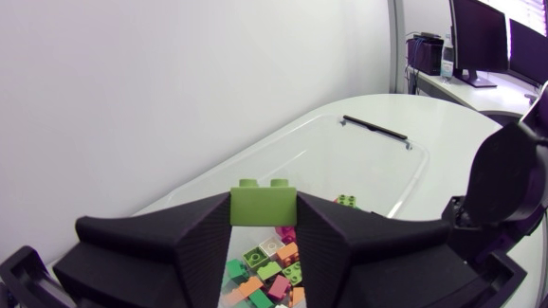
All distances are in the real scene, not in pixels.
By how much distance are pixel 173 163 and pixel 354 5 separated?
3.300 ft

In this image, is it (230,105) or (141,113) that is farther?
(230,105)

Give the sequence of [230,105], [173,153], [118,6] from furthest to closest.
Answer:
[230,105] > [173,153] > [118,6]

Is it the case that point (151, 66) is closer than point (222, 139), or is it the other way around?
point (151, 66)

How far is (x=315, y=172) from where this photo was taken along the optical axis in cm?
36.9

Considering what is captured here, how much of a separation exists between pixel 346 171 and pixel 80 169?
53.9 centimetres

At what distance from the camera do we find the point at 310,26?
2.142 ft

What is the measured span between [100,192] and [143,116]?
215 mm

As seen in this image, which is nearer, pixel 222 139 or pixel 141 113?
pixel 141 113

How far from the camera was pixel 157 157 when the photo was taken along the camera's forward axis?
1.509 ft

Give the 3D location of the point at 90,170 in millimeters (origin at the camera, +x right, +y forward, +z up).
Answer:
(-402, 346, -44)

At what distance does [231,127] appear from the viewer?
58.2cm

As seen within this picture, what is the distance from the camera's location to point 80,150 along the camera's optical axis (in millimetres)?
318

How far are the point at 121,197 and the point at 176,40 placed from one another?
15.50 inches

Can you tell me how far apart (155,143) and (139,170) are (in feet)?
0.246

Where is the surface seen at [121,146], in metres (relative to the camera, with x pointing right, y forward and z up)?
(-0.335, 0.390, 0.011)

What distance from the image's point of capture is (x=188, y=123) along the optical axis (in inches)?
19.29

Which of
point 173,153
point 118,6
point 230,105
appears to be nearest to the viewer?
point 118,6

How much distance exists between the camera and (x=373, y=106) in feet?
2.425

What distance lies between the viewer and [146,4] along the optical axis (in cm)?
30.9

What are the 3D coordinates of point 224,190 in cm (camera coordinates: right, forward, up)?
(-6.1, 25.7, -4.6)

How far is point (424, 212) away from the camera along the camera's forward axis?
0.333 meters

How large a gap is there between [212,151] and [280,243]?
33.3cm
